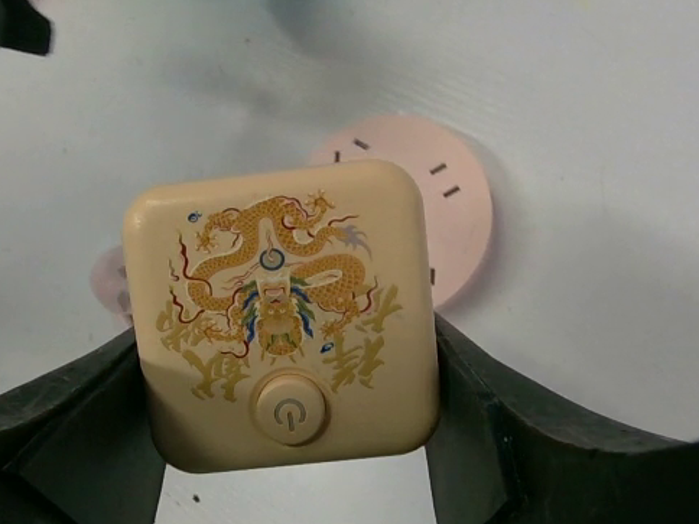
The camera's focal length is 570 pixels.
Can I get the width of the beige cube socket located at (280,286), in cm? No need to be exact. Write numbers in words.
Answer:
five centimetres
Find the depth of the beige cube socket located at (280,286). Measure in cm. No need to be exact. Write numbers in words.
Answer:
ten centimetres
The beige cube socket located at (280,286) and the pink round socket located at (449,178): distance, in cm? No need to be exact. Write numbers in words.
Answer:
eighteen centimetres
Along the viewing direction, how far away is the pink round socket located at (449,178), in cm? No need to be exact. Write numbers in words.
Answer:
twenty-six centimetres
